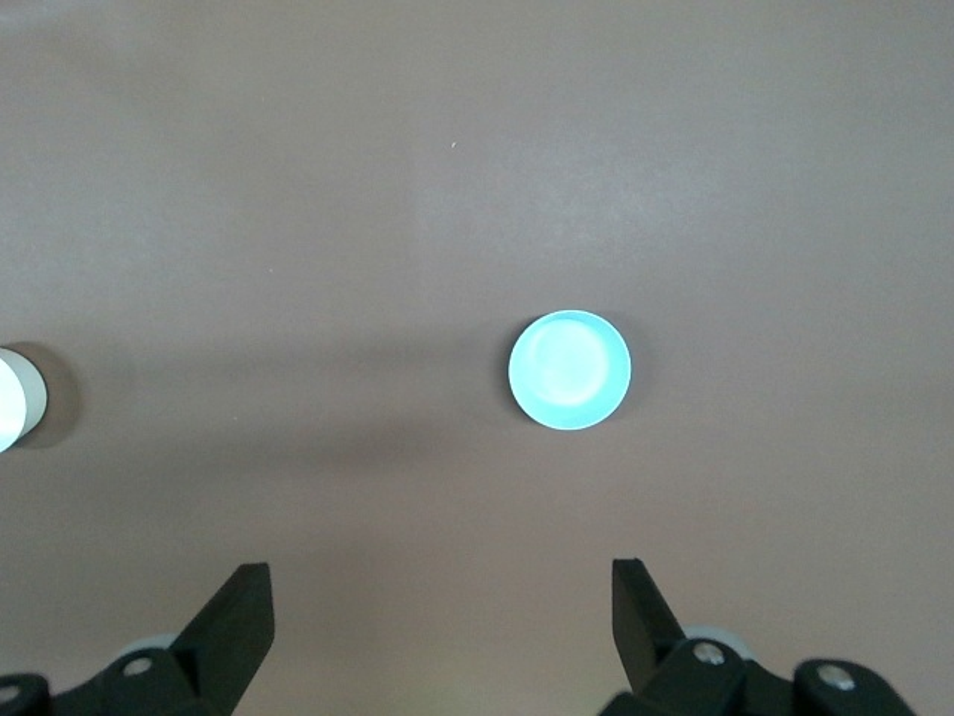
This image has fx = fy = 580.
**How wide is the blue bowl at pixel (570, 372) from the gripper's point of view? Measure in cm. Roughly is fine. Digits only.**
13

